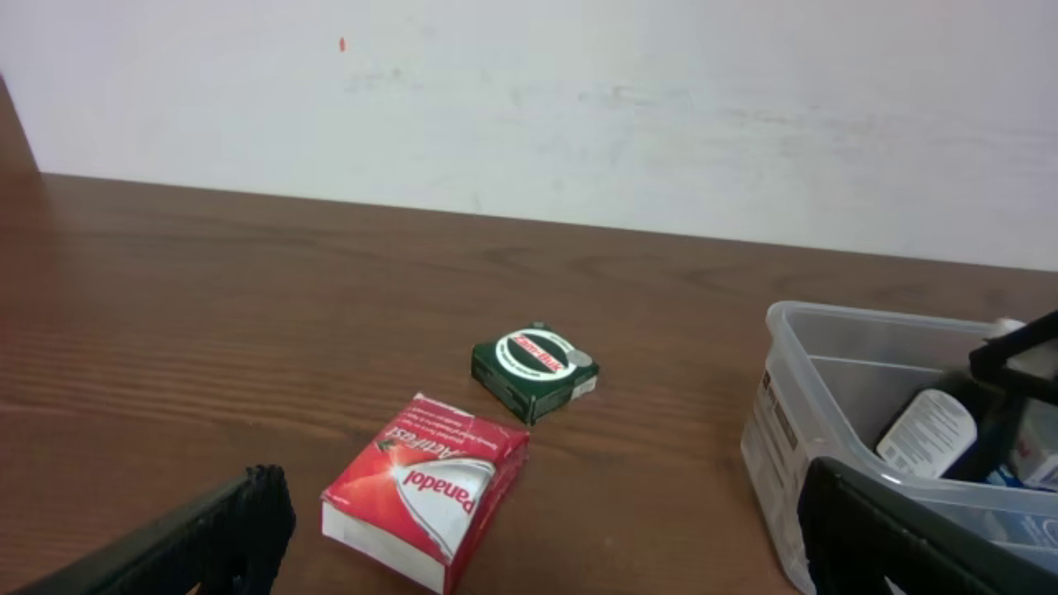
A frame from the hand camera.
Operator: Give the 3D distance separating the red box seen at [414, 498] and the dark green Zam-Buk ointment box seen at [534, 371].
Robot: 12.4 cm
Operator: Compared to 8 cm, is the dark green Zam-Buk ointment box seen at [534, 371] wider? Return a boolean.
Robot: false
